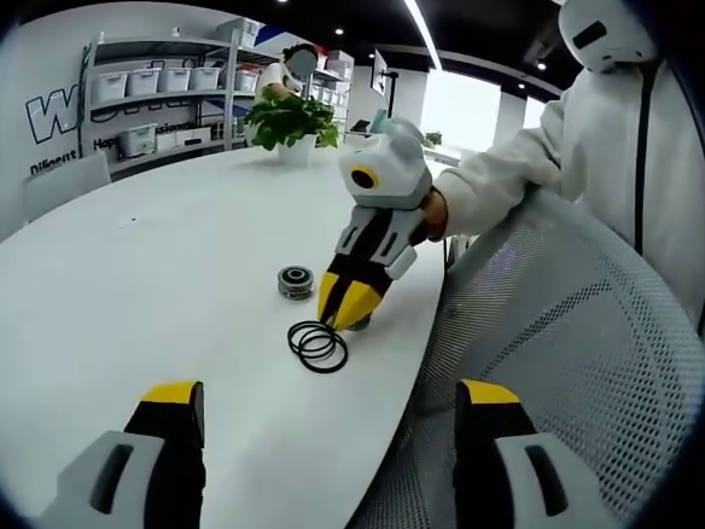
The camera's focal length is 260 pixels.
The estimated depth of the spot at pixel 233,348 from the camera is 21.2 cm.
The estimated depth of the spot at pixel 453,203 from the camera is 26.6 cm.
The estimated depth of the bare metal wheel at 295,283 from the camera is 28.2 cm.
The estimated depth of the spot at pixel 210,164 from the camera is 91.7 cm.
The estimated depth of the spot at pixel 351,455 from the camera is 14.6 cm.
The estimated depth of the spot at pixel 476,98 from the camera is 417.7 cm.
